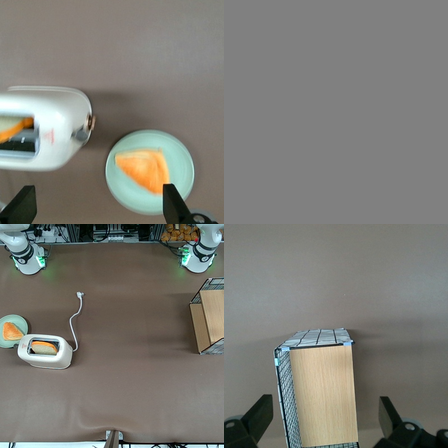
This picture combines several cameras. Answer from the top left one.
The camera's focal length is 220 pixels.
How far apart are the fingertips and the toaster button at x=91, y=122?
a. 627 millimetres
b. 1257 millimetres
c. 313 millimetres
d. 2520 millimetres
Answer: c. 313 millimetres
